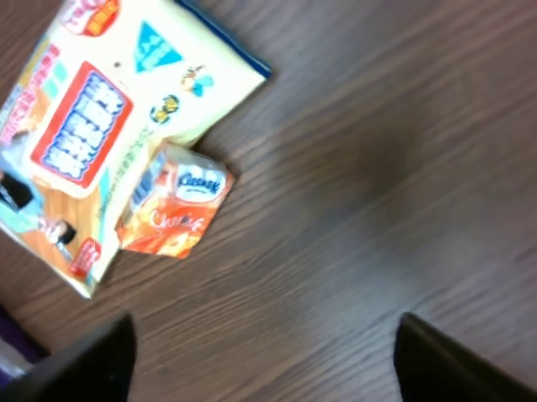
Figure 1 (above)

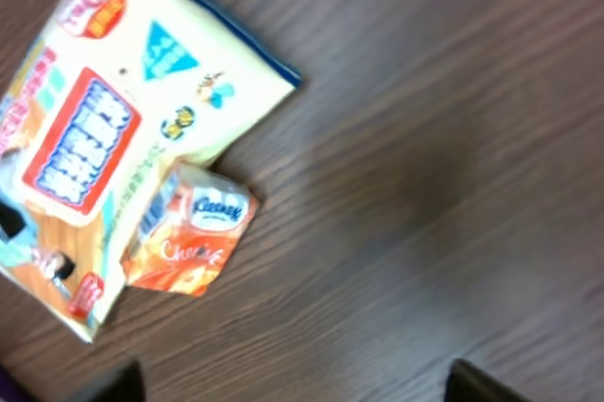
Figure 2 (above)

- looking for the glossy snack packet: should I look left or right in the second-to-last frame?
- left
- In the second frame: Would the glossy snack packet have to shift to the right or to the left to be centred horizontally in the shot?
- right
